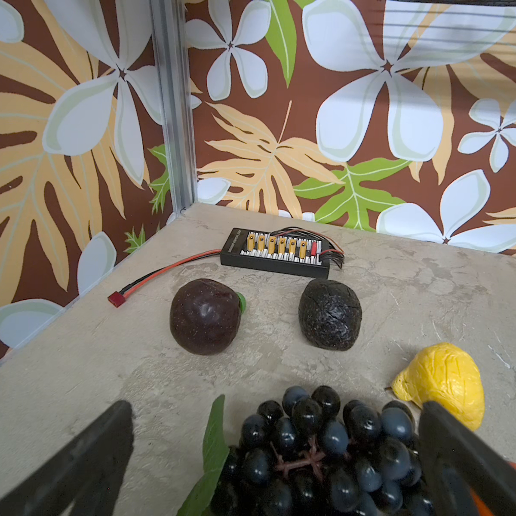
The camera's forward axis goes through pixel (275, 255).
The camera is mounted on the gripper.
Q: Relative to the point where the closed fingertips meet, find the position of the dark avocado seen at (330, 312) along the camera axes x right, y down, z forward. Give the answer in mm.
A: 47, -5, 151
